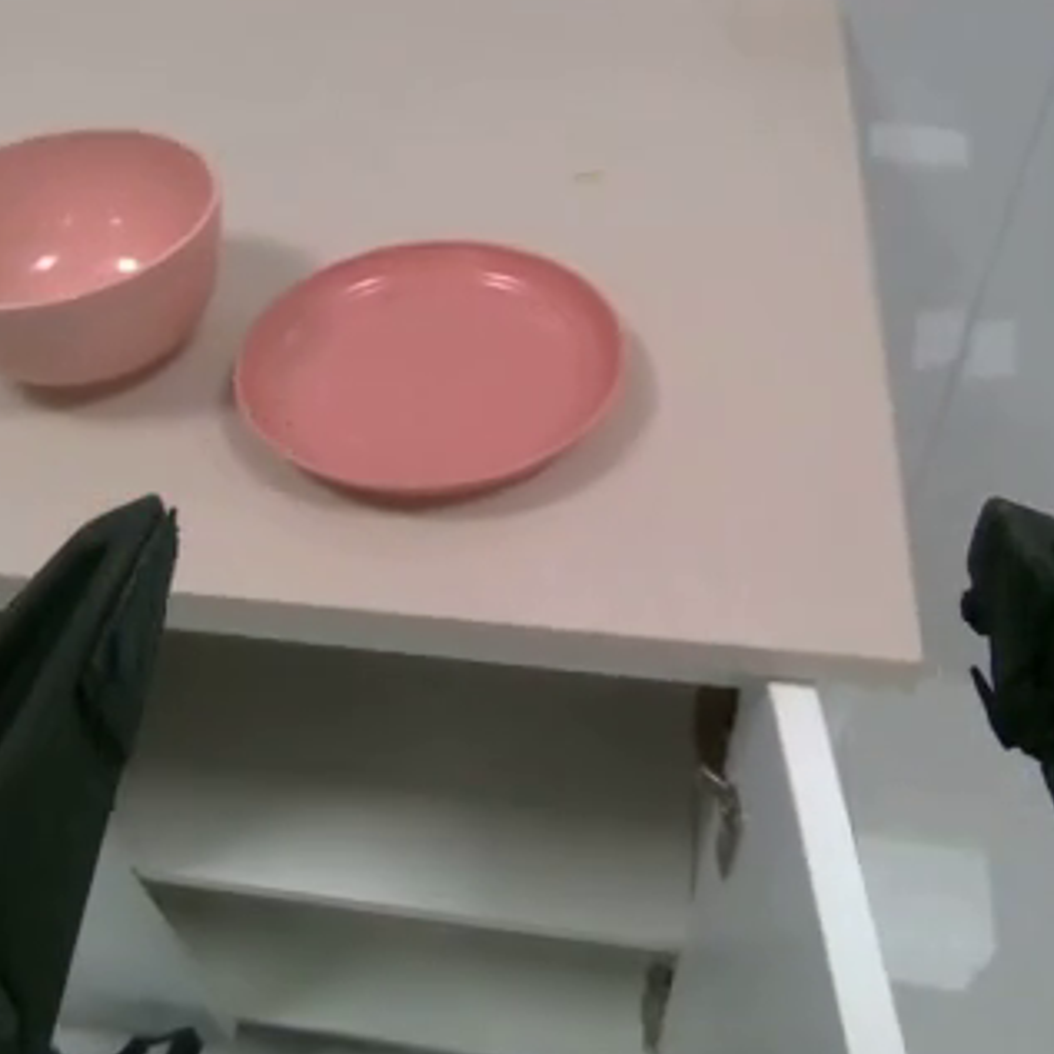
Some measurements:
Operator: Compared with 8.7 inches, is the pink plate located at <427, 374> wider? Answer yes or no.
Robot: no
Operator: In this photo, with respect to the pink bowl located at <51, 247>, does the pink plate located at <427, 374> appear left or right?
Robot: right
